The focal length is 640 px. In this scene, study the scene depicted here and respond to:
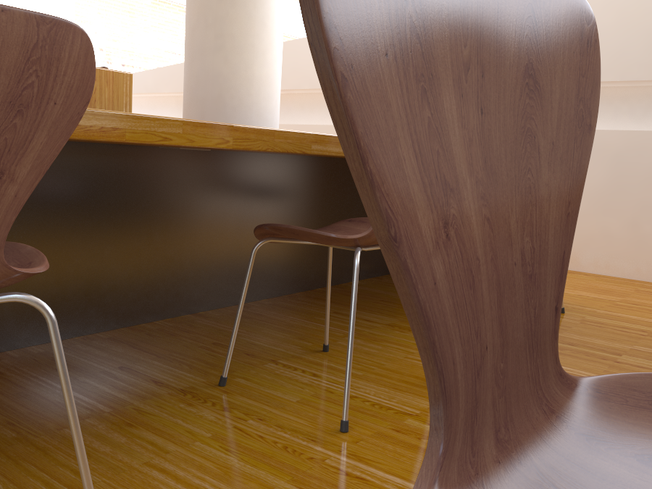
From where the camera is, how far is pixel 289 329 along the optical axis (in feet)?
6.75

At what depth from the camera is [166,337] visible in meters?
1.89

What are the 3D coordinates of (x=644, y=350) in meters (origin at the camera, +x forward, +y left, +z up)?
(2.06, -1.02, -0.34)

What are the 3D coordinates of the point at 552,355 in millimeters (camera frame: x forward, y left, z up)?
(456, -160, -78)

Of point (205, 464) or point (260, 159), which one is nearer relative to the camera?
point (205, 464)

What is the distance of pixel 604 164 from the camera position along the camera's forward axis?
3.53 metres

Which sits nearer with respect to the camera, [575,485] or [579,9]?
[575,485]

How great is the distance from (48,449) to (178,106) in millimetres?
5137

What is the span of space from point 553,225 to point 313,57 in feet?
0.91

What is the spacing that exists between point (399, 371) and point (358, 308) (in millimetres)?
713

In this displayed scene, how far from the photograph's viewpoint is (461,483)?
0.33m

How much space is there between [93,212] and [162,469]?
0.95 meters

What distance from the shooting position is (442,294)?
32 cm

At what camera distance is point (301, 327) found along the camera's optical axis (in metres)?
2.10

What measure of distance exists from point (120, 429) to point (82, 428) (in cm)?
7

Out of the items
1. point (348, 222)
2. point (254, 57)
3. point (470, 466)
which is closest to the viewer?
point (470, 466)

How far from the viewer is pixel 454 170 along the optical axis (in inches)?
13.7

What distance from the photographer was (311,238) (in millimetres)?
1380

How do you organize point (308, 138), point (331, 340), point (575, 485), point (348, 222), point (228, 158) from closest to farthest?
point (575, 485) < point (308, 138) < point (348, 222) < point (331, 340) < point (228, 158)

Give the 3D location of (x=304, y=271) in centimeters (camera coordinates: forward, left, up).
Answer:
(265, 9, -11)

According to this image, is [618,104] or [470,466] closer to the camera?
[470,466]

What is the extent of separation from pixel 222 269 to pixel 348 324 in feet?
1.60

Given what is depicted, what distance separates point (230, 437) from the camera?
1255 millimetres
